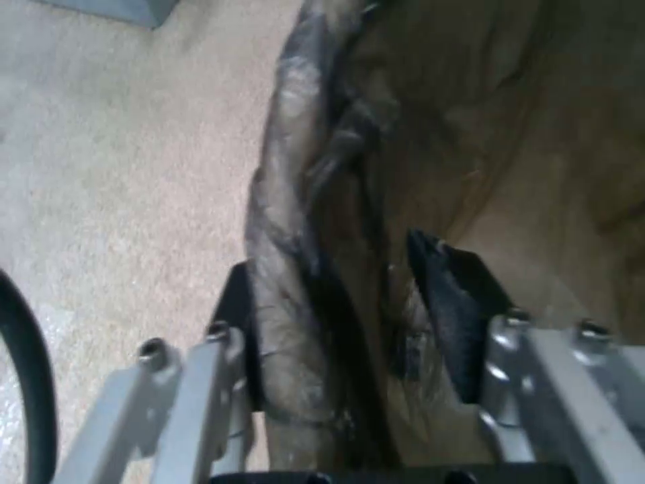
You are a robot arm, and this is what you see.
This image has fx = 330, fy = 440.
The straight-line distance between the surface at (x=142, y=155) and the surface at (x=108, y=359) is 199 mm.
The camera's distance to the surface at (x=28, y=253) comes out to 412 mm.
Between the surface at (x=148, y=312) and the surface at (x=217, y=122), the distance is 200 mm.
The distance between the lens and the surface at (x=217, y=122) is 437 mm.
Seen from the camera, the surface at (x=148, y=312) lies at a depth of 373 mm.
The vector from the surface at (x=111, y=68) to the surface at (x=131, y=255) has a length of 246 mm.
The camera sees the surface at (x=131, y=255) at a depth of 396 mm.
The distance from the camera to the surface at (x=111, y=68) is 493 mm.
